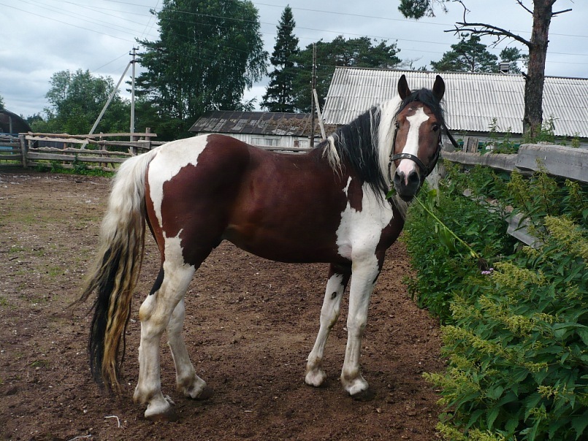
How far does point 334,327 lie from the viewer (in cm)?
475

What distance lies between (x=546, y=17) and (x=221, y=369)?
628cm

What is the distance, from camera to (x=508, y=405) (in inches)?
90.8

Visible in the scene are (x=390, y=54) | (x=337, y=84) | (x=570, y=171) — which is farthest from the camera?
(x=390, y=54)

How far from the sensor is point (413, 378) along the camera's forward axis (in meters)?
3.55

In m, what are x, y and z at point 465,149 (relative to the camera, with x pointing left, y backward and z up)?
(-2.37, -6.38, 0.98)

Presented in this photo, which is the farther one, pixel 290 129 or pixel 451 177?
pixel 290 129

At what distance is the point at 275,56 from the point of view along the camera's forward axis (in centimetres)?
4874

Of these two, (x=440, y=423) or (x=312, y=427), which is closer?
(x=440, y=423)

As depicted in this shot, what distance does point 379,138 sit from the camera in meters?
3.17

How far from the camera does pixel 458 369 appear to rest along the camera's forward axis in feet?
8.12

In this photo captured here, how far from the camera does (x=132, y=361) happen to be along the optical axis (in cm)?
376

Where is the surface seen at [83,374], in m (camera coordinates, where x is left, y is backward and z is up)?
(1.56, -3.43, -1.15)

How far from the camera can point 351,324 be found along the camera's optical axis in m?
3.25

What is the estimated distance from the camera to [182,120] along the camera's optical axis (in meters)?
41.5

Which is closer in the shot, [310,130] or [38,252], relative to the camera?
[38,252]

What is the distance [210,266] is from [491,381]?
5.03 metres

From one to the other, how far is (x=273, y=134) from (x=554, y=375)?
107ft

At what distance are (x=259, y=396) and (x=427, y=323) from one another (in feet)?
7.00

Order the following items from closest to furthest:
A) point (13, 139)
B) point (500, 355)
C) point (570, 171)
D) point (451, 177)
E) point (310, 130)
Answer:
point (500, 355), point (570, 171), point (451, 177), point (13, 139), point (310, 130)

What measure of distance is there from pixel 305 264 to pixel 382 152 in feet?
14.3

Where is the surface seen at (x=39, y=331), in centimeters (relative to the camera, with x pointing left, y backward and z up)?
(226, -411, -98)

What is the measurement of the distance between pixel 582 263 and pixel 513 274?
301mm
